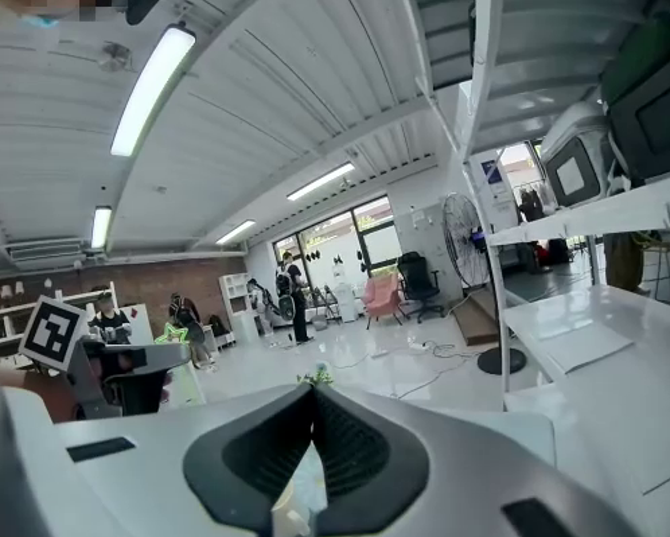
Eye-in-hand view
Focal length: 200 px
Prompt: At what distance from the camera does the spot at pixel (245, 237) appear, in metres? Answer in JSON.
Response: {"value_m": 4.91}

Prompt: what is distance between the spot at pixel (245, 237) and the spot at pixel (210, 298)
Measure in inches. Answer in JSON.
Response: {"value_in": 70}

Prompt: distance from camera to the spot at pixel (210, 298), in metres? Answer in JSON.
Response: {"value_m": 4.37}

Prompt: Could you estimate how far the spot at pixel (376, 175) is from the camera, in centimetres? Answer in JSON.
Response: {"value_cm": 416}

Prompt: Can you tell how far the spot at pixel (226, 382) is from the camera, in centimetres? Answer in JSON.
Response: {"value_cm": 234}

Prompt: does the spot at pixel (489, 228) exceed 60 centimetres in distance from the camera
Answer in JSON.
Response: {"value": true}

